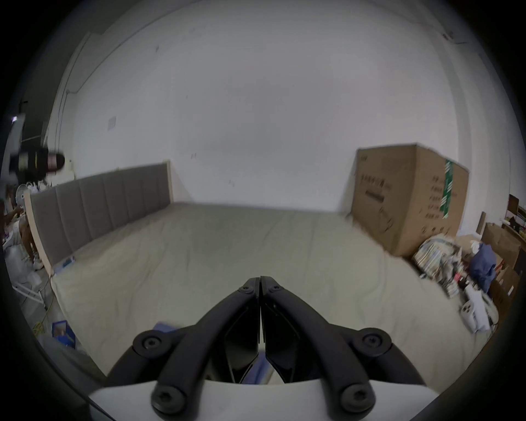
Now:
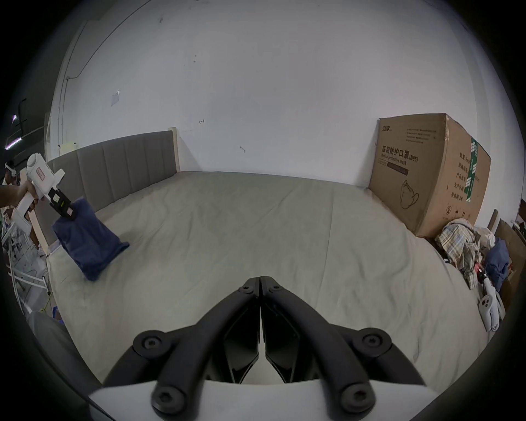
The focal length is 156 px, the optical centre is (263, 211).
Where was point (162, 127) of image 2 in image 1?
[157, 159]
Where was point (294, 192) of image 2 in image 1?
[278, 225]
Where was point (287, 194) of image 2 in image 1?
[272, 227]
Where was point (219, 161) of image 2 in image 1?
[210, 193]
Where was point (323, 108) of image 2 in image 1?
[305, 142]
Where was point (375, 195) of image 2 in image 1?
[356, 220]
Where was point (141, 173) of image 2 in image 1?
[137, 203]
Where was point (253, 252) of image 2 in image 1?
[241, 281]
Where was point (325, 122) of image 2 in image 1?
[307, 156]
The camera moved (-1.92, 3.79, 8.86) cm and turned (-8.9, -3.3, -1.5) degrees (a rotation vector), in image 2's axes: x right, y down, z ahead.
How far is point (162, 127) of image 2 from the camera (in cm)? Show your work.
Match in image 1: (157, 159)
Lens distortion: too large to triangulate
Depth ≈ 106.3 cm
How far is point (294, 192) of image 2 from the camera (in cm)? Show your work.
Match in image 1: (278, 225)
Lens distortion: small
Without the rotation = (278, 225) rotated by (8.9, 3.3, 1.5) degrees = (287, 201)
Disparity in y = 201 − 192 = 9 px, too small to triangulate
Depth ≈ 73.5 cm
